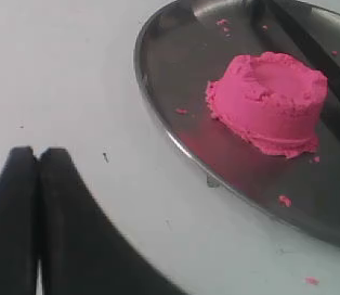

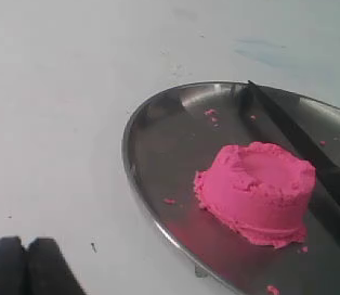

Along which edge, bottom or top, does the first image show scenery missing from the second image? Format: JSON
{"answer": "bottom"}

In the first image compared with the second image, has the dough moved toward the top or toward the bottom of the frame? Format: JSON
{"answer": "toward the top"}

